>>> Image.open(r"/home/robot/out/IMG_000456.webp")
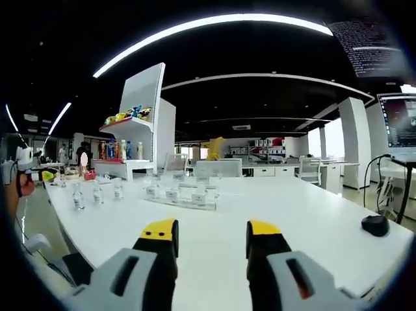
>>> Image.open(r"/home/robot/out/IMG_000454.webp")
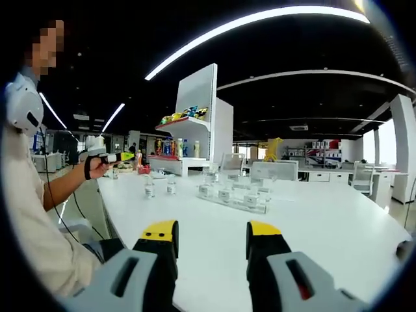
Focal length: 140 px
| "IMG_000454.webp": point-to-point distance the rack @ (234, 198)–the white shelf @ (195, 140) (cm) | 111.2 |
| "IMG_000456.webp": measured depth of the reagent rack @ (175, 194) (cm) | 49.0 |
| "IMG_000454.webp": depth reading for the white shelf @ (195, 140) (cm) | 151.5 |
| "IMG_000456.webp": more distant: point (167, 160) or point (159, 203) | point (167, 160) |
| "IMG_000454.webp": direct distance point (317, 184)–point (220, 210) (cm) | 88.9 |
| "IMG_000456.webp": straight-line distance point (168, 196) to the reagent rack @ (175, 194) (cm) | 3.4 |
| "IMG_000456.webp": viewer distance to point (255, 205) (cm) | 47.1 |
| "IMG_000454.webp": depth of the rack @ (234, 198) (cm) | 49.3 |
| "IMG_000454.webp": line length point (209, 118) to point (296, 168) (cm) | 100.0 |
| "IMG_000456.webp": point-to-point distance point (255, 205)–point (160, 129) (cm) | 330.0 |
